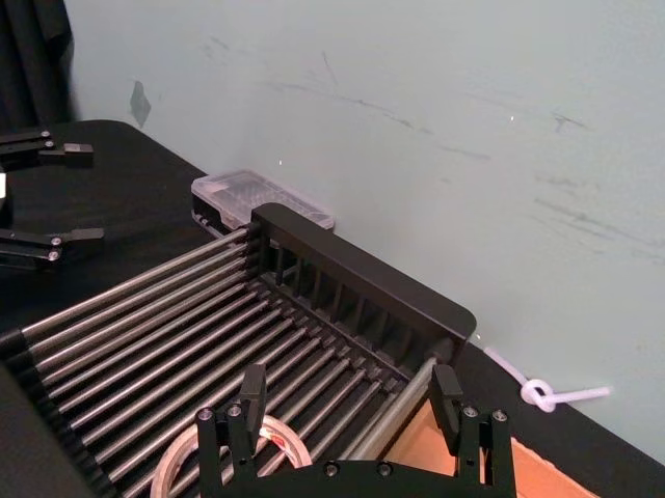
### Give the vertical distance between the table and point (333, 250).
~0.087m

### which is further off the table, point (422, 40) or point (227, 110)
point (422, 40)

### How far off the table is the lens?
~0.277m

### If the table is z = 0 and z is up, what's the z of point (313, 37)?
~0.220m

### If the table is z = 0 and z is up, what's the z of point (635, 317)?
~0.104m

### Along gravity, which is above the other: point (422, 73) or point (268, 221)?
point (422, 73)

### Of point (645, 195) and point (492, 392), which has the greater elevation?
point (645, 195)

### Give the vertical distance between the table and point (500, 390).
~0.000m

